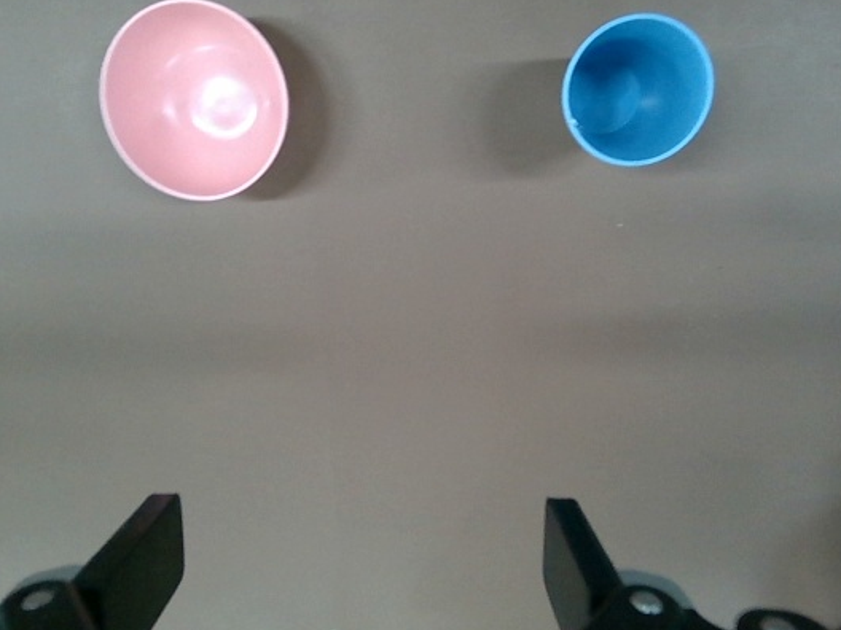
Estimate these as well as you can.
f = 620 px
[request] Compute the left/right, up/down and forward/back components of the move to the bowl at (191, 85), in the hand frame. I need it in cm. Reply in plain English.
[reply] For the tool tip to get to the bowl at (191, 85), move it 15.1 centimeters left, 17.7 centimeters up and 32.3 centimeters forward.
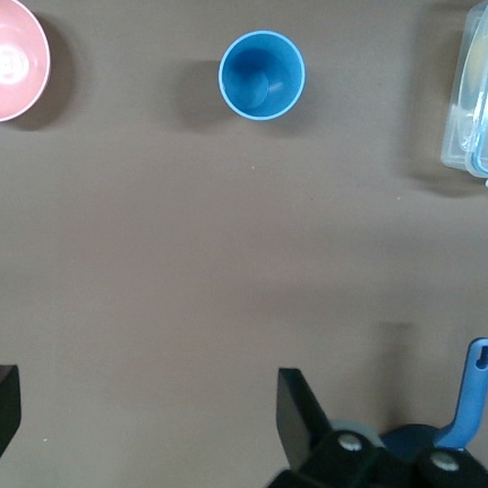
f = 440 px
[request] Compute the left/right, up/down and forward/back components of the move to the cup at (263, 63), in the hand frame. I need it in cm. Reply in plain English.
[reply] For the tool tip to get to the cup at (263, 63), move it 10.6 centimeters right, 19.4 centimeters up and 35.3 centimeters forward.
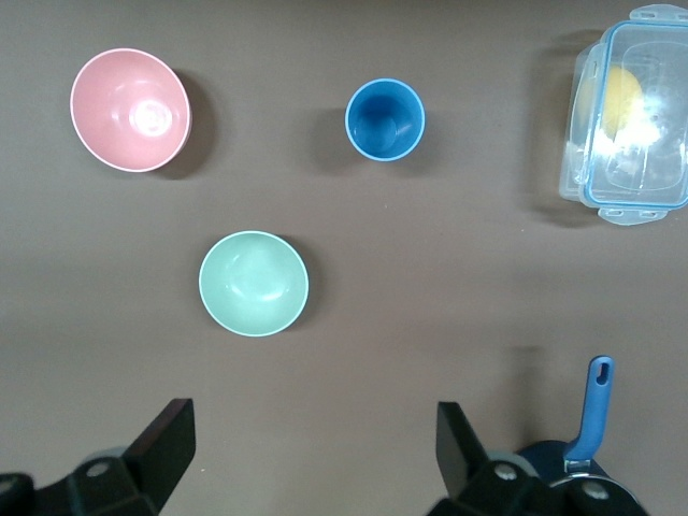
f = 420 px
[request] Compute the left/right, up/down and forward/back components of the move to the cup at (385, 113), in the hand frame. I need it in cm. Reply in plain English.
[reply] For the tool tip to get to the cup at (385, 113), move it 6.2 centimeters right, 19.9 centimeters up and 37.8 centimeters forward.
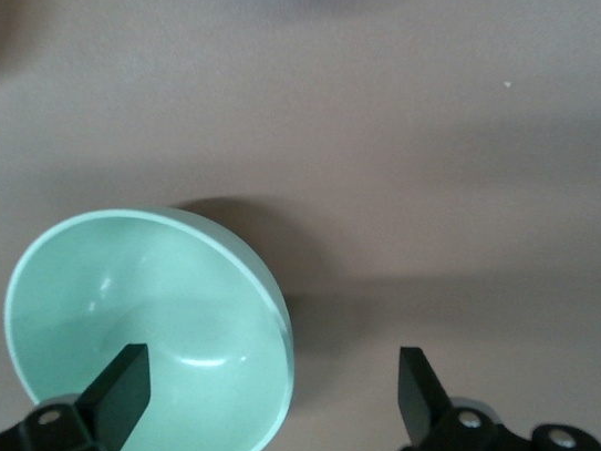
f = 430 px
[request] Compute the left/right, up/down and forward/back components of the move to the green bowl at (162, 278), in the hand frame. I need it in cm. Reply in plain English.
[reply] For the tool tip to get to the green bowl, move it 6.8 centimeters left, 0.8 centimeters up and 7.3 centimeters forward.
